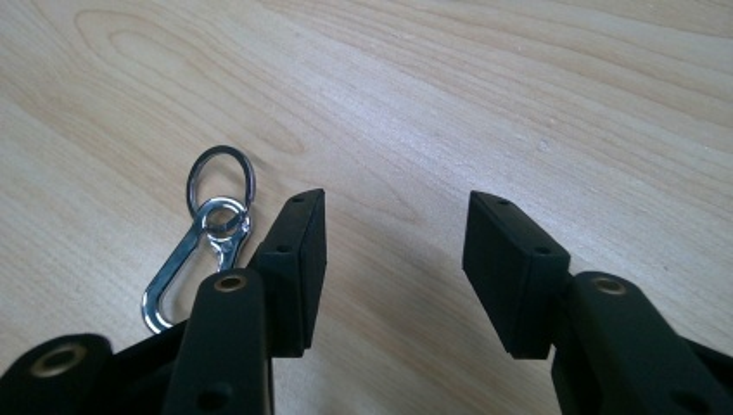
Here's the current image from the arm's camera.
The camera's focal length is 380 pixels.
Please identify which of the surface at [607, 386] and the surface at [713, 49] is nearest the camera.
surface at [607, 386]
which is nearer, the surface at [185, 199] or the surface at [25, 37]
surface at [185, 199]
Verify: the surface at [334, 350] has smaller depth from the camera than the surface at [305, 82].
Yes.
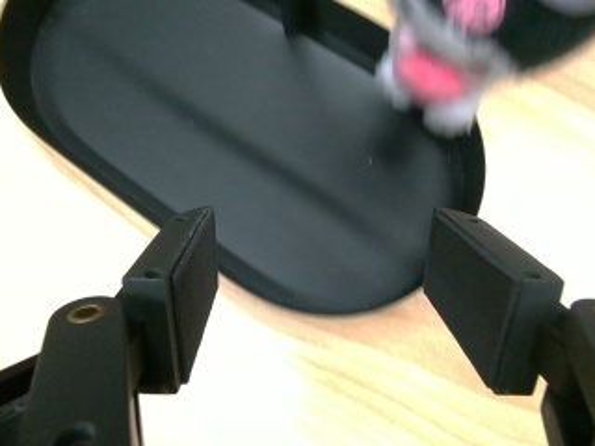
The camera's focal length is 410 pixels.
Please identify which of the surface at [177, 65] and the surface at [421, 25] is nearest the camera.
surface at [421, 25]
which is nearer, the surface at [112, 407] or the surface at [361, 424]
surface at [112, 407]
Verify: the surface at [369, 175] has smaller depth from the camera than the surface at [71, 381].
No.
